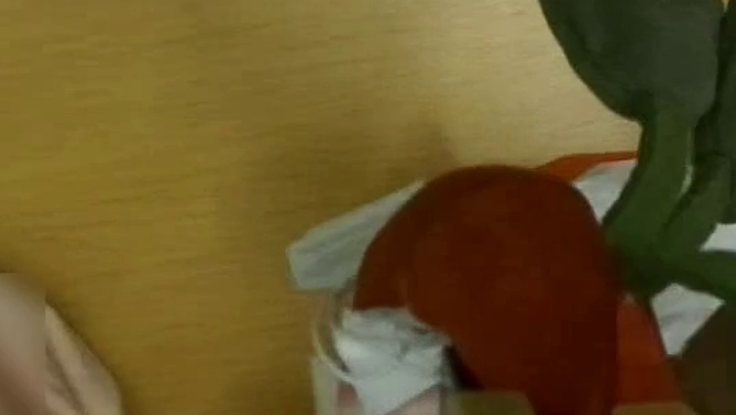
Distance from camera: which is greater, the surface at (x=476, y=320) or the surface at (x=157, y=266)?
the surface at (x=157, y=266)
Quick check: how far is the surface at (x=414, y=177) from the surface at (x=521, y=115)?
around 5.2 cm
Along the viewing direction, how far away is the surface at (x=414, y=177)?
around 42.0 cm
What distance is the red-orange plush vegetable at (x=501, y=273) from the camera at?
around 14.9 cm
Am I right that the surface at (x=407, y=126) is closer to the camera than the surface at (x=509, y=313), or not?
no
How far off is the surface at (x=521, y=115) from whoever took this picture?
around 42.5 cm
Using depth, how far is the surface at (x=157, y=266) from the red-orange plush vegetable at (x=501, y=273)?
around 28.1 cm
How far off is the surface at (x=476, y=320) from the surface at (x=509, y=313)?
around 0.5 cm
